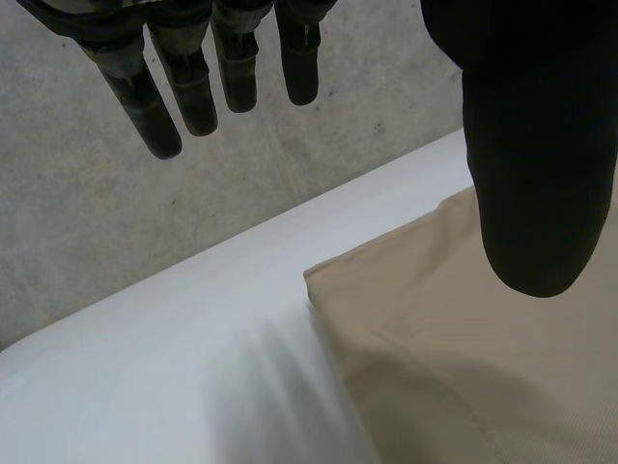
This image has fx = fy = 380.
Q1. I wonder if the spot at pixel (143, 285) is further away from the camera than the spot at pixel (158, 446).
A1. yep

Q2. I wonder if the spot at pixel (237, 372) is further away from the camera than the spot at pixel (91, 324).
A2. nope

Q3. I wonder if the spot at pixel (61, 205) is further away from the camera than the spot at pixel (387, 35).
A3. nope

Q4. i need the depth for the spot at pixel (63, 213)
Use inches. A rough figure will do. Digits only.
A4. 24

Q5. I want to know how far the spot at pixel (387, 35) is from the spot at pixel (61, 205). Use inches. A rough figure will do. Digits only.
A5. 26

